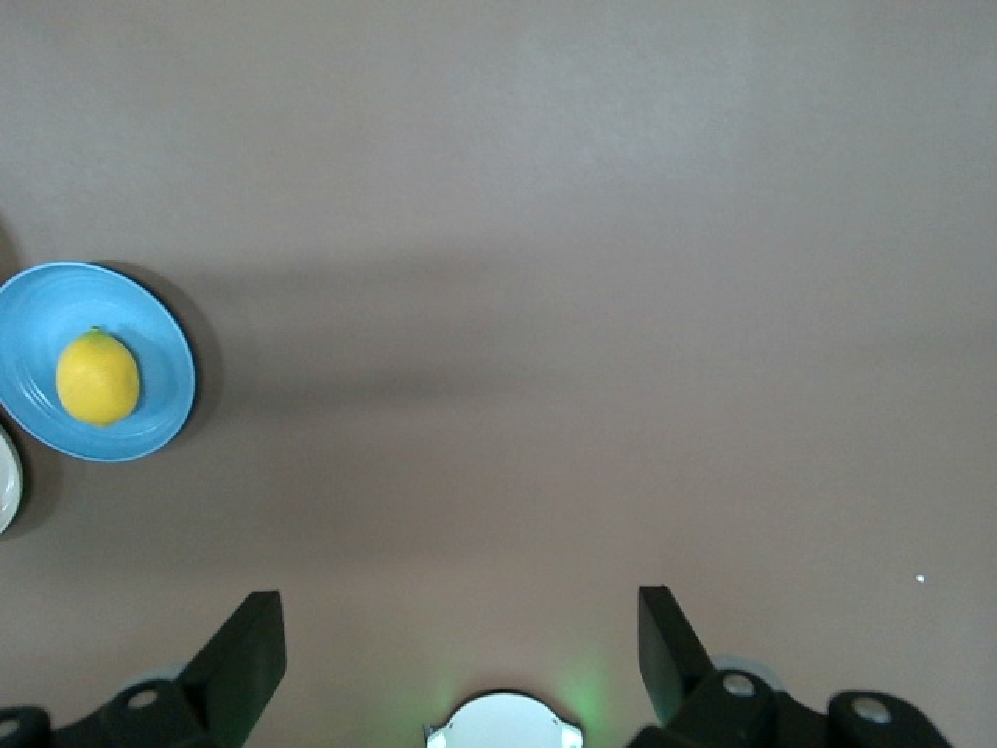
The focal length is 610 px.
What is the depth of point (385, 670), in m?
0.705
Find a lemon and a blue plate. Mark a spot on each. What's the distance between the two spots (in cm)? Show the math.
Lemon: pixel (95, 373), depth ≈ 53.3 cm
Blue plate: pixel (53, 303), depth ≈ 56.3 cm
Gap in the image plane ≈ 9.0 cm
Depth gap = 56.3 − 53.3 = 3.0 cm
Distance = √(gap in the image plane² + depth gap²) = √(9.0² + 3.0²) = 9.5 cm
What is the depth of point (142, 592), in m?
0.674
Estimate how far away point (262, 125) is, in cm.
52.7
